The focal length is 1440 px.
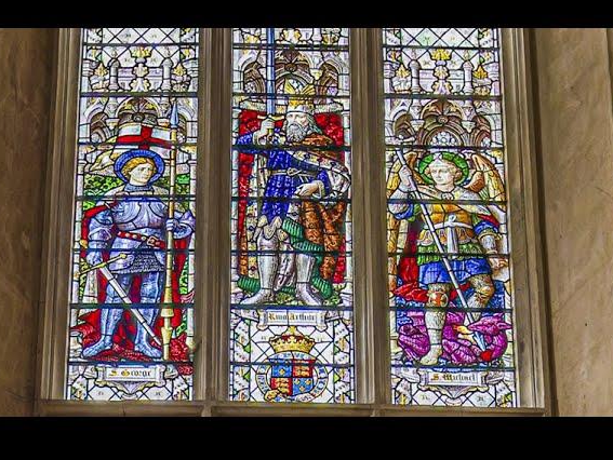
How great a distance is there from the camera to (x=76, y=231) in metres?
7.12

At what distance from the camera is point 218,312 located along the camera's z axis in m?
6.96

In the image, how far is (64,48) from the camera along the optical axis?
24.2ft

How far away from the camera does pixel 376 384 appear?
686 centimetres

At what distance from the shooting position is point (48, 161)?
7152mm

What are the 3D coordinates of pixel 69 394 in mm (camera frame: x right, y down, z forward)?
(-1126, 784, 6843)

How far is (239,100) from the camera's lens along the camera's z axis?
739 centimetres

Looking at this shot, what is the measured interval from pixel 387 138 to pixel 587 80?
1.12m

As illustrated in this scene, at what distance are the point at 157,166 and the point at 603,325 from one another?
235 centimetres

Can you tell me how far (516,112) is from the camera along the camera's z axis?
741cm

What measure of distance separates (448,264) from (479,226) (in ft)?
0.86

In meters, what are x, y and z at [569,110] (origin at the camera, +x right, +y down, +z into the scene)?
(1.27, -0.58, 6.95)

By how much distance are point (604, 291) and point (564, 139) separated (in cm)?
91

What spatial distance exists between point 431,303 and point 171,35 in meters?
1.95

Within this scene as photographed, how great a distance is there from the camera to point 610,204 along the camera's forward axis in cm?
638

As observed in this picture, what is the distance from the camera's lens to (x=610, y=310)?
6344 mm

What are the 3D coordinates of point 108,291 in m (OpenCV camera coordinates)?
(-0.97, 0.30, 7.04)

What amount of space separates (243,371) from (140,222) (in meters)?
0.93
